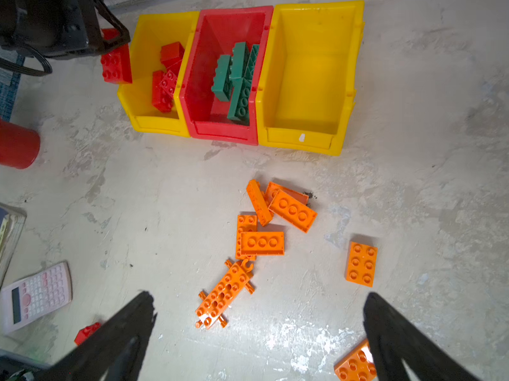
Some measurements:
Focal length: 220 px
the red container at pixel <227, 27> lateral offset from jaws - 1.8 inches left
three-part end effector move to the bare yellow bin at pixel <305, 96> - 3.2 inches right / 2.2 inches up / 12.4 inches forward
vertical error from the gripper axis to the red container at pixel <227, 27>, wrist view - 5.8 inches up
depth of the red container at pixel <227, 27> - 13.6 inches
